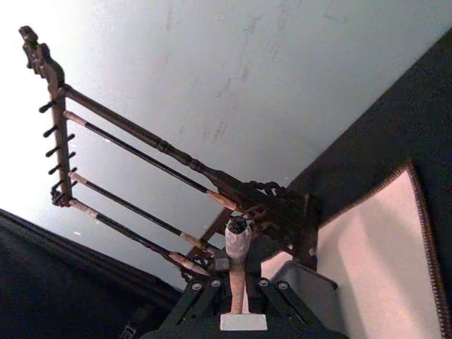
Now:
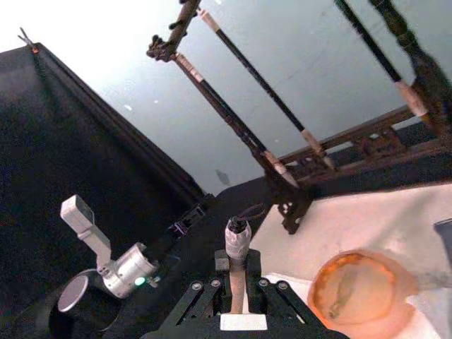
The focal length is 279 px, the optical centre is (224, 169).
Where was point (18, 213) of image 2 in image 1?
out of view
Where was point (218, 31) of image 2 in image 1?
[87, 183]
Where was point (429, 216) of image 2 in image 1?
hidden
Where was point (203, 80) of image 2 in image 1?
[98, 214]
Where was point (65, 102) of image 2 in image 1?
[15, 248]
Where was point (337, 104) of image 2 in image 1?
hidden
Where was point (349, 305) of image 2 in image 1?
out of view
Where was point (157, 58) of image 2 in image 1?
[61, 206]
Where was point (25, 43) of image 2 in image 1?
out of view
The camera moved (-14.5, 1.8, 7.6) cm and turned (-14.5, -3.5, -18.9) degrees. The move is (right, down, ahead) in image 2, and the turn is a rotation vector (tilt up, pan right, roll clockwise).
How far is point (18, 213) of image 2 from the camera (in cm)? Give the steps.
Match in image 1: out of view, so can't triangulate
Estimated depth: about 84.5 cm
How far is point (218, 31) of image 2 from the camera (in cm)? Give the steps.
Match in image 1: (87, 183)
Lens distortion: small
Without the rotation = (87, 183) rotated by (14.5, 3.5, 18.9) degrees = (117, 70)
Disparity in x = 117 - 218 = -101 px
Pixels from centre = 117 - 224 = -107 px
Depth = (focal length * move right - pixels from centre * move ahead) / disparity = (279 * (-14.5) - (-107) * 7.6) / (-101) = (-4045.5 - (-813.2)) / (-101) = -3232.3 / (-101) = 32.0 cm
